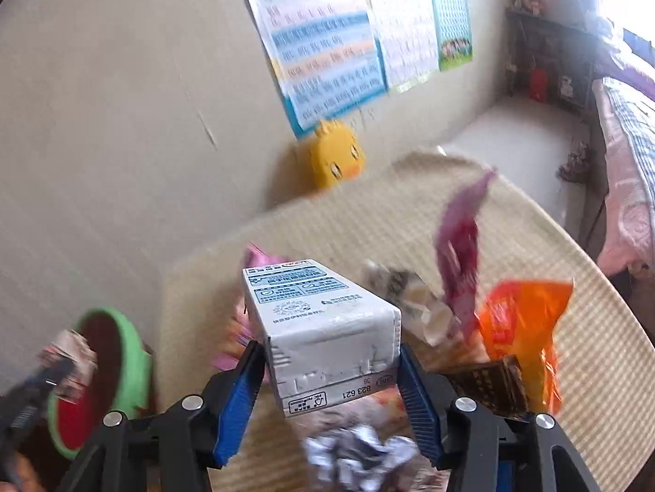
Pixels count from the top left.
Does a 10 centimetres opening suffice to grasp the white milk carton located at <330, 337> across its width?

yes

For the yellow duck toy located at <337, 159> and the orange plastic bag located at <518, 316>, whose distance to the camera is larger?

the yellow duck toy

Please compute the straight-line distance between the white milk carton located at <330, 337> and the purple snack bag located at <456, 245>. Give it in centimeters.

around 15.3 centimetres

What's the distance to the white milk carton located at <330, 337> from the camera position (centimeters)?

around 9.8 centimetres

